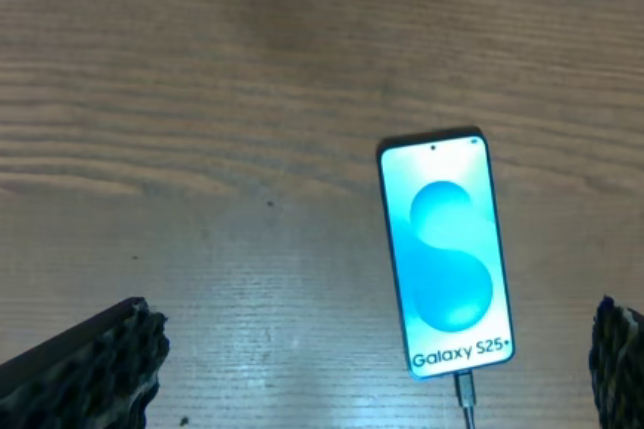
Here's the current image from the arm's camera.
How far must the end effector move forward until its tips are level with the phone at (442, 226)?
In the gripper's forward direction, the gap from the tips to the phone at (442, 226) measures 19.8 cm.

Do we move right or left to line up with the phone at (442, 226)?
The phone at (442, 226) lies to the gripper's right.

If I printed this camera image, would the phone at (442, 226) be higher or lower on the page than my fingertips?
In the camera image, the phone at (442, 226) appears higher than the fingertips.

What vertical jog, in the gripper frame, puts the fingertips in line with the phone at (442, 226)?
For the arm to point straight at the phone at (442, 226), its up/down shift in the gripper's own frame is 10.6 cm down.

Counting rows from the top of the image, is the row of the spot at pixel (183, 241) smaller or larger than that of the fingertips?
The row number is smaller for the spot at pixel (183, 241).

